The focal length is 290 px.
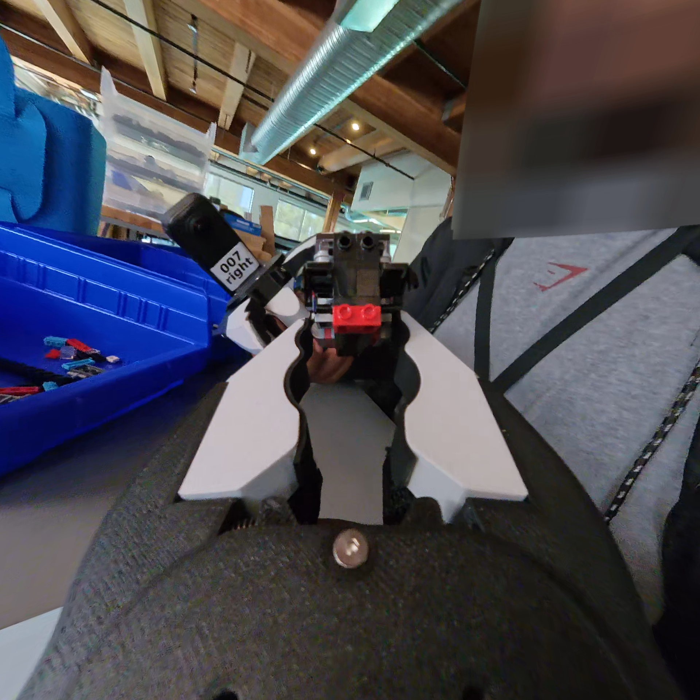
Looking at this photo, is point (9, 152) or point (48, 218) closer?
point (9, 152)

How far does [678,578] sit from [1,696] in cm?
33.7

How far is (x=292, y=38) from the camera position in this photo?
2.931 metres

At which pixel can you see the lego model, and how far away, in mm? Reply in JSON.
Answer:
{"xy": [356, 295], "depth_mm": 103}

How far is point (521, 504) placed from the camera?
61 millimetres

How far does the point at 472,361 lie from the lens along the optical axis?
32.3cm

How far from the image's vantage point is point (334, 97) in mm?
2857

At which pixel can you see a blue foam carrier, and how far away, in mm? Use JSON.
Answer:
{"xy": [45, 159], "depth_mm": 388}

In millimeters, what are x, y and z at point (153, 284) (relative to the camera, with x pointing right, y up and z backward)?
(-205, 68, -306)

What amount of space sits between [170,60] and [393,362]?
705.6cm

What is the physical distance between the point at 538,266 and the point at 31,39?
769.2 cm

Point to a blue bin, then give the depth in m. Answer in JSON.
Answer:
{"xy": [125, 299], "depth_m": 0.308}

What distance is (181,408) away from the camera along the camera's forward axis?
0.920 feet

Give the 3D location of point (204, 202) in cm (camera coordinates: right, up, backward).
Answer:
(-12.1, 12.2, -24.4)

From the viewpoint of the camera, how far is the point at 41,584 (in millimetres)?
129

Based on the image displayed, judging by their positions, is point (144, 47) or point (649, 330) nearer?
point (649, 330)

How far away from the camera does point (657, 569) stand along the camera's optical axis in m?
0.195

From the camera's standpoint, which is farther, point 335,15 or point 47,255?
point 335,15

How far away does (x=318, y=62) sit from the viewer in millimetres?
2448

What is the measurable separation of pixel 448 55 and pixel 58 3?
5.281 m
